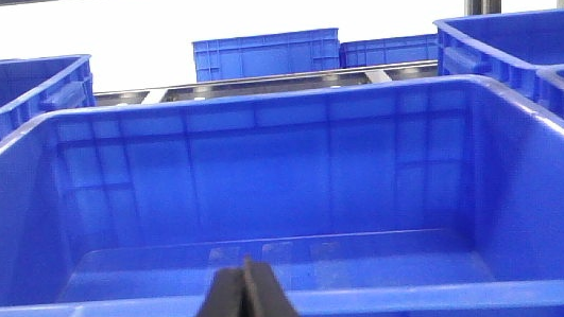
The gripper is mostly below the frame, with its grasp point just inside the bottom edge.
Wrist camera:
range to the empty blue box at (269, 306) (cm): 9.2
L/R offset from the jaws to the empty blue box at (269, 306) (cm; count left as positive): -0.3
